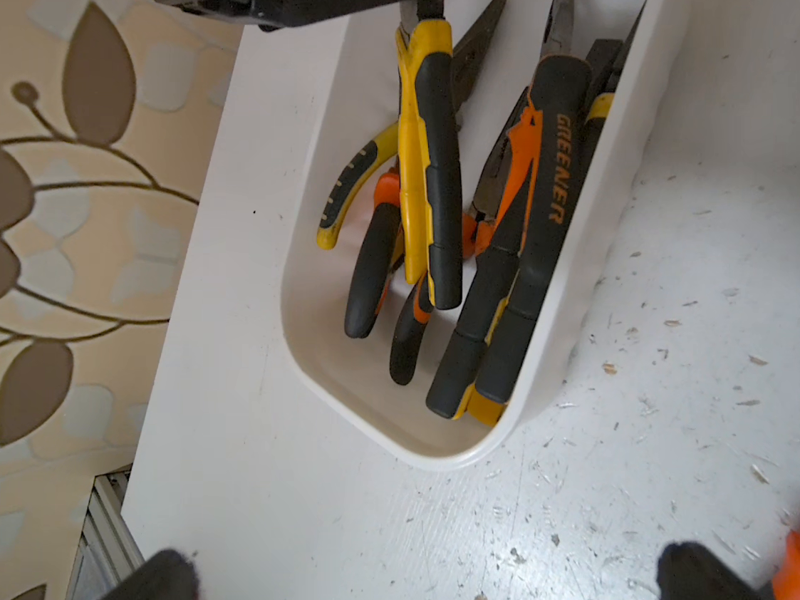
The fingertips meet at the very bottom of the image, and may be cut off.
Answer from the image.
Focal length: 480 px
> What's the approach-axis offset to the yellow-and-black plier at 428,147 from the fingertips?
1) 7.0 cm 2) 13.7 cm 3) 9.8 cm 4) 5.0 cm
2
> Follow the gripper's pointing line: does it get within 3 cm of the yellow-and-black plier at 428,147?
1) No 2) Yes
1
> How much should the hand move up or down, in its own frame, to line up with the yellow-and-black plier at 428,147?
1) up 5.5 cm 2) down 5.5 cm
1
